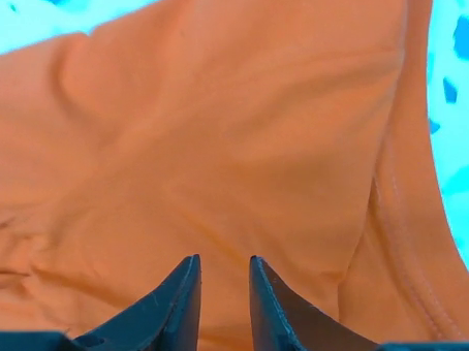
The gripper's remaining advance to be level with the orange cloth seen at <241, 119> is 7.0 cm.
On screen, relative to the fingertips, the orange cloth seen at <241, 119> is higher.
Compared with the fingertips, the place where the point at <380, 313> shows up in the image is lower.
